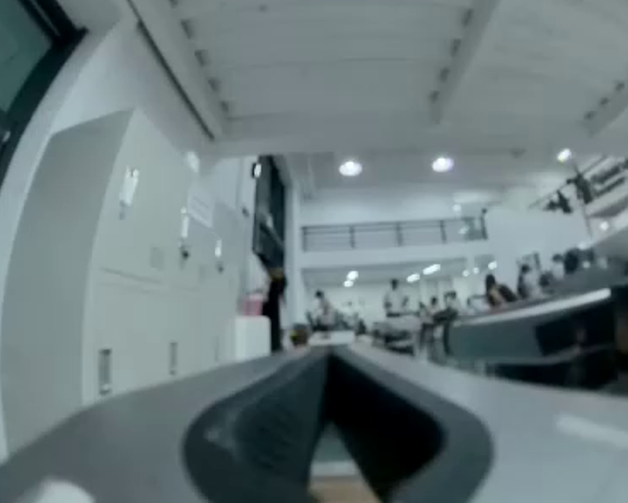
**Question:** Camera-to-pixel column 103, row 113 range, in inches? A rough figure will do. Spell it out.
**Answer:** thirty-four inches

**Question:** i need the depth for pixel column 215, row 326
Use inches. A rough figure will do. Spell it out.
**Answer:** forty-two inches

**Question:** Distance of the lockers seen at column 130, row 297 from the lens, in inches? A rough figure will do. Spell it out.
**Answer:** twenty-three inches

